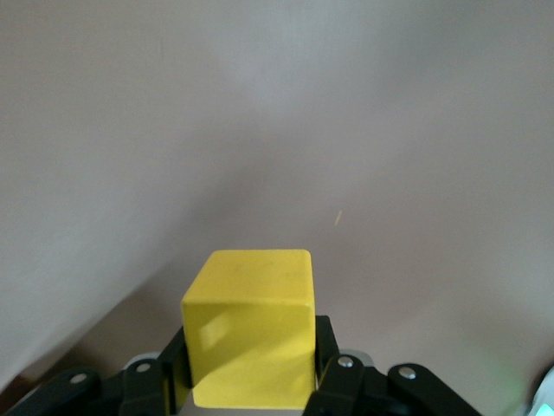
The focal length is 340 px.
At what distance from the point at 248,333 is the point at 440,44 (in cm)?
41.0

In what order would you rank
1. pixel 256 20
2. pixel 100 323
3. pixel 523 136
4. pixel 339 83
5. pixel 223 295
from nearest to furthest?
pixel 223 295 → pixel 256 20 → pixel 339 83 → pixel 523 136 → pixel 100 323

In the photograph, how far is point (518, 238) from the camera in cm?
47.3

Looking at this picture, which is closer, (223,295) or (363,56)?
(223,295)

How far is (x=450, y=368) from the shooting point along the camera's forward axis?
53.9cm

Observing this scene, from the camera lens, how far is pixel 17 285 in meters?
0.449

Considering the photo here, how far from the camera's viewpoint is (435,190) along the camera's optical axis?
0.444 m

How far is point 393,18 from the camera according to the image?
37.9cm

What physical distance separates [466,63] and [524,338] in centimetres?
43.5

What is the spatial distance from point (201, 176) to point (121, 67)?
0.499 ft

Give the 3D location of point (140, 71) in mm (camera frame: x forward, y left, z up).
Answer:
(382, 159, 158)

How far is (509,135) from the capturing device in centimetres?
42.7

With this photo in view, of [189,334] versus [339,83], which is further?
[339,83]

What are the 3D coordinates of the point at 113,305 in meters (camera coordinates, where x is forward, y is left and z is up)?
(0.470, 0.233, -0.136)

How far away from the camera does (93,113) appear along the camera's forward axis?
39.2 cm

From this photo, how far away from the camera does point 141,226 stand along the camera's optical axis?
438 mm

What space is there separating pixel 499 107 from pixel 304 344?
1.424 feet

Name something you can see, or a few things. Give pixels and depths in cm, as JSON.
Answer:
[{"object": "block", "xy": [251, 338], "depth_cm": 12.4}]
